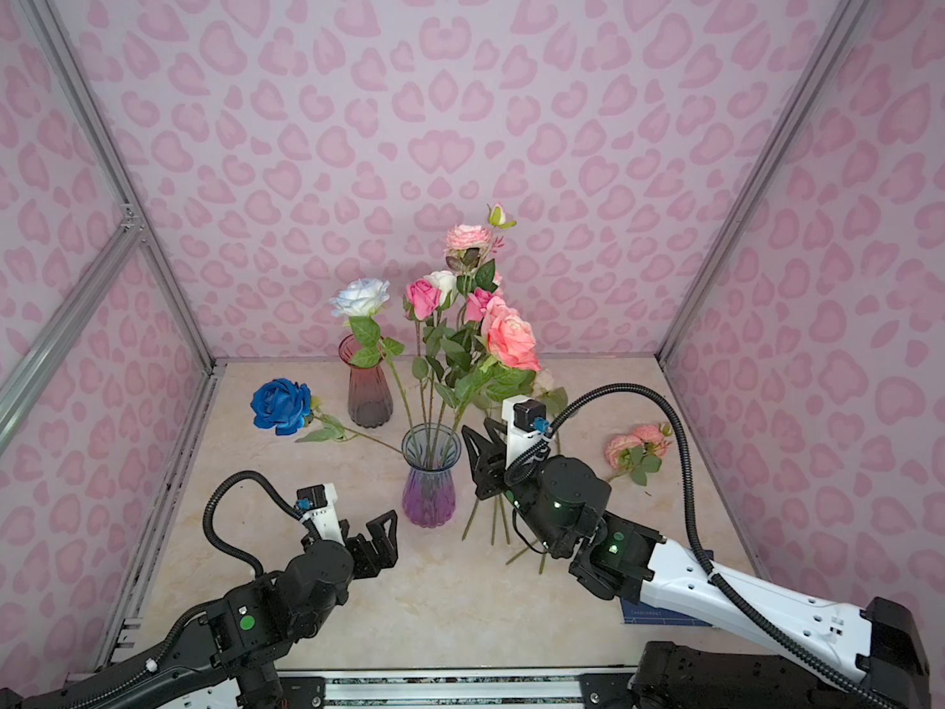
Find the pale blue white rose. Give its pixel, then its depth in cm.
(360, 299), 68.4 cm
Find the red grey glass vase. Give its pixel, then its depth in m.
(371, 400), 1.033 m
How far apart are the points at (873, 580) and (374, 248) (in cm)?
102.9
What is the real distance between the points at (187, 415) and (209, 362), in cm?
15.3
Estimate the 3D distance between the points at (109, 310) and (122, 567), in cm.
49.5
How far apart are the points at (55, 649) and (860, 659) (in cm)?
102.5
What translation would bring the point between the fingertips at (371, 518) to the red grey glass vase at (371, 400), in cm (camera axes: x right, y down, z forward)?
-2.4, -18.3, 28.7
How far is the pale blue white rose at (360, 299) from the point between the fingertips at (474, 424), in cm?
24.3
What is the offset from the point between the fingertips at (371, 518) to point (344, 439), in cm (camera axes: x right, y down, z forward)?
-3.1, -12.8, -7.0
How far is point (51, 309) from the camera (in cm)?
76.0
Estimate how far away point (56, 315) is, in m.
0.754
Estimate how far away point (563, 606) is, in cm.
84.5
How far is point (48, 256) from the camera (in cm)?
75.3
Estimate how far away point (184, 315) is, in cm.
113.1
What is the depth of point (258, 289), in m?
1.107
